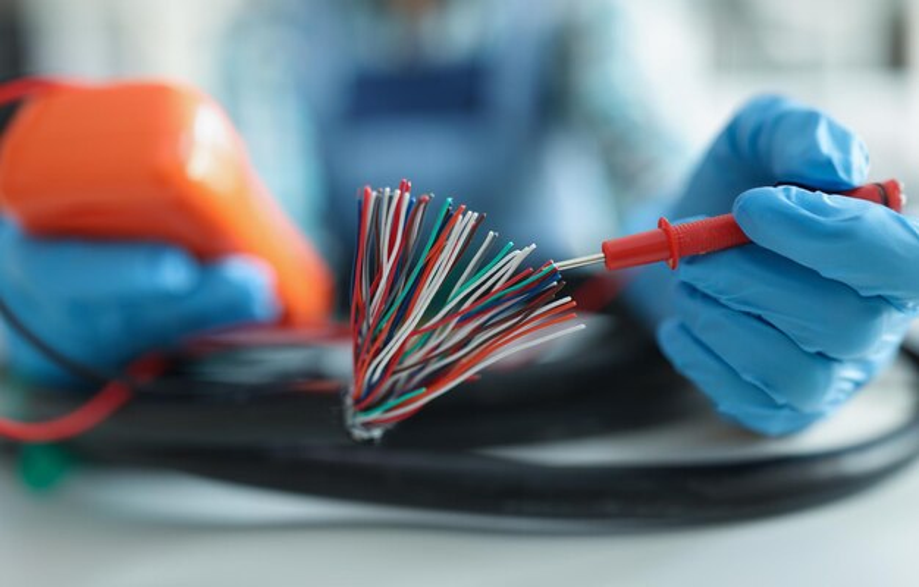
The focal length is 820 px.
1. length the white wire at 470,372 please
(Unit: inches)
~3.1 inches
2. 2 inches: is the blue nitrile glove at 789,273 wider than that? Return a boolean.
true
3. Compared to 1 inch, is the bundle of colored wires at 438,304 wider? Return a boolean.
true
4. Length of the straight line joining the white wire at 470,372 and the blue nitrile glove at 789,273 (inches)?
~4.0 inches
5. Estimate the distance between the camera and the blue nitrile glove at 789,273. (Unit: inches)
~9.9 inches
